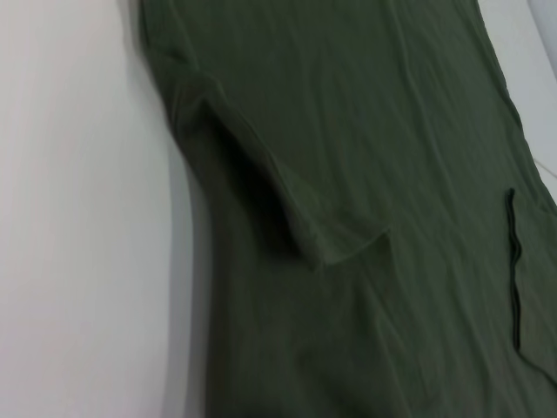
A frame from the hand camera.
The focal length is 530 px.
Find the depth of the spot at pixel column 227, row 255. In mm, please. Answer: About 209 mm.
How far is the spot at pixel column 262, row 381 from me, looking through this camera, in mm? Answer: About 197 mm.
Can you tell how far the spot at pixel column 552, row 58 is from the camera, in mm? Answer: About 922 mm.
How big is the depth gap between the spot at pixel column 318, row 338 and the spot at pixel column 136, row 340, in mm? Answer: About 56 mm.
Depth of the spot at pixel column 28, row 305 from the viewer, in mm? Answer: About 154 mm.
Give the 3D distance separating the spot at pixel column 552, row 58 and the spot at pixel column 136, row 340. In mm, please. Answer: About 964 mm.
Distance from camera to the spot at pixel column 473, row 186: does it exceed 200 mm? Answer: Yep.
